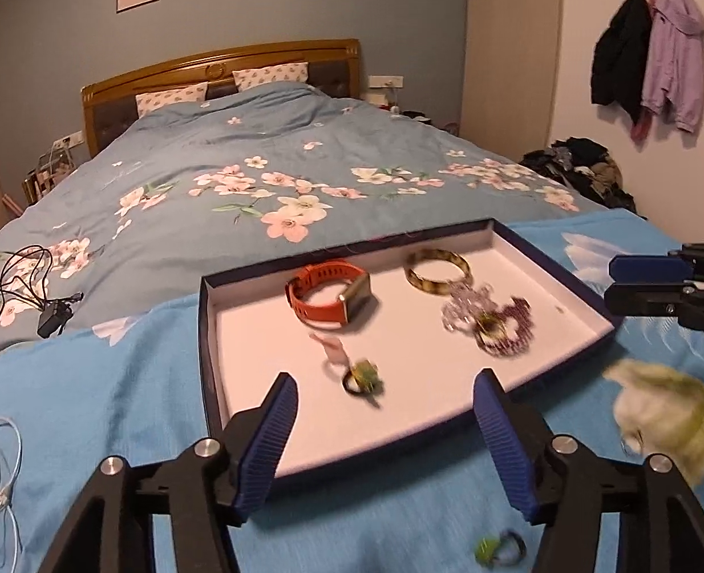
Is the point at x=210, y=50 more distant from the camera than 30 in? Yes or no?
=> Yes.
what is distance between the point at x=621, y=407 and the point at x=467, y=201
I need it in inches.
=> Approx. 21.7 in.
How far does the point at x=338, y=354 sit from the point at x=594, y=445 (inches)?
=> Approx. 7.3 in.
Judging by depth only, is the point at x=338, y=354 nearer to the viewer than the point at x=594, y=445? Yes or no?
=> No.
How far is the point at x=425, y=180 from me, looking through this camera (inches)?
=> Approx. 31.6 in.
Compute the depth of the point at x=467, y=201 in camera coordinates. I need it in inches.
=> Approx. 26.4 in.
Estimate the distance from the camera to the point at x=621, y=407. I need it in inches.
=> Approx. 7.3 in.
